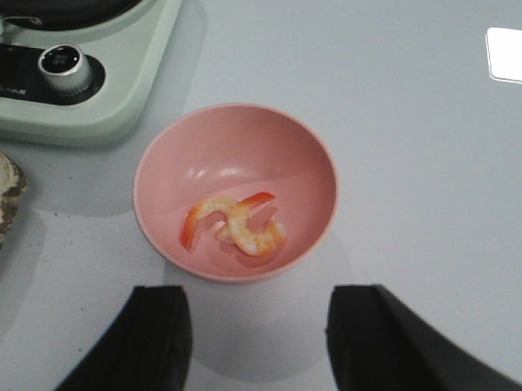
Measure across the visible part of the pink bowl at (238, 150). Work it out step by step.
Actual size ≈ 13.0 cm
Opposite edges: (134, 193), (337, 193)
Size in pixels = 337 - 134 = 203 px
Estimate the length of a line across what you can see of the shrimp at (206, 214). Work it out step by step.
Actual size ≈ 4.7 cm
Opposite edges: (180, 238), (227, 196)
Size in pixels = √((227 - 180)² + (238 - 196)²) = 63 px
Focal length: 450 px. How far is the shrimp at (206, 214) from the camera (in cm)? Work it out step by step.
Depth = focal length · actual size / size in pixels = 450 · 4.7 / 63 = 33.6 cm
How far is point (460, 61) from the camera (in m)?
0.425
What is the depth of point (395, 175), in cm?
36.4
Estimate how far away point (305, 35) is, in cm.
44.4
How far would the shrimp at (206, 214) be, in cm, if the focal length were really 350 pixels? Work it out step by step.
Depth = focal length · actual size / size in pixels = 350 · 4.7 / 63 = 26.1 cm
